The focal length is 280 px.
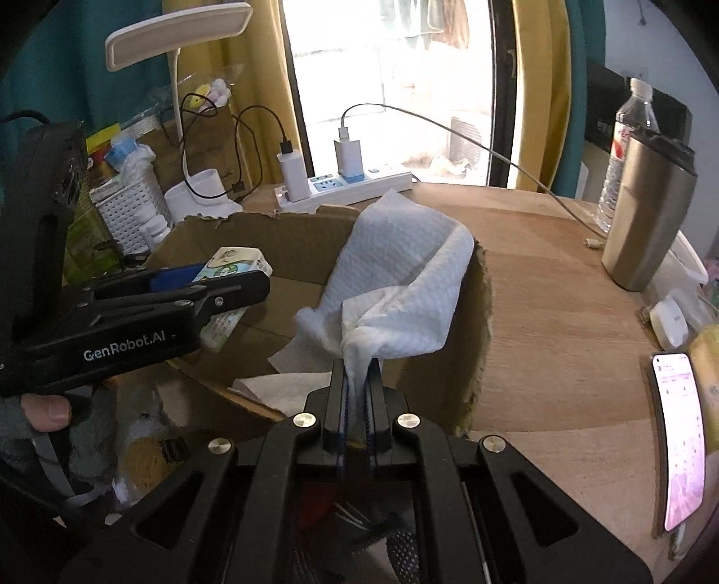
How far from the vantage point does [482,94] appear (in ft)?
3.268

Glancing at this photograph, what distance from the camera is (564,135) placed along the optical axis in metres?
0.589

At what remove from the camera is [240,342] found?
0.204 m

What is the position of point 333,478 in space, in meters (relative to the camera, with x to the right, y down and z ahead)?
(-0.006, 0.052, 0.066)

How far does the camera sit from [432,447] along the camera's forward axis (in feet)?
0.212

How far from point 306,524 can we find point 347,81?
77.41 inches

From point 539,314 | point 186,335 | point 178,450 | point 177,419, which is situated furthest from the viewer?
point 539,314

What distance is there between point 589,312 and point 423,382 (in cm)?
17.2

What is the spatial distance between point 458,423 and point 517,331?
126 mm

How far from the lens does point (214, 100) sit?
1.021ft

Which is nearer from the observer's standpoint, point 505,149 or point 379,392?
point 379,392

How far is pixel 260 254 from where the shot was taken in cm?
16.0

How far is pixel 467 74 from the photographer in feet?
3.422

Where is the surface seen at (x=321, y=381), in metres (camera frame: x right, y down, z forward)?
(-0.018, 0.046, 0.139)

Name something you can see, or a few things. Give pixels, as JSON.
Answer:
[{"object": "white cloth", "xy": [396, 287]}]

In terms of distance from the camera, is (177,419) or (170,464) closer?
(170,464)

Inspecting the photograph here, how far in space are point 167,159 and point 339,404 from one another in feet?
1.509

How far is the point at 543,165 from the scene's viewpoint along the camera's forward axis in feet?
2.236
